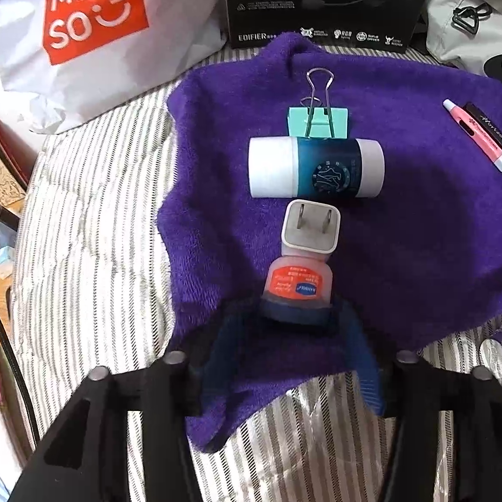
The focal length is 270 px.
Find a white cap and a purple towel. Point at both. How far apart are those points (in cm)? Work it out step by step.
White cap: at (273, 156), depth ≈ 13.5 cm
Purple towel: at (425, 262), depth ≈ 15.4 cm
Difference across the image ≈ 11.2 cm
Depth difference = 15.4 - 13.5 = 1.9 cm
Total distance = √(difference across the image² + depth difference²) = √(11.2² + 1.9²) = 11.4 cm
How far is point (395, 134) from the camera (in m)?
0.19
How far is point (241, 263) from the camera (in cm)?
14.5
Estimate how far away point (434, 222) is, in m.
0.17
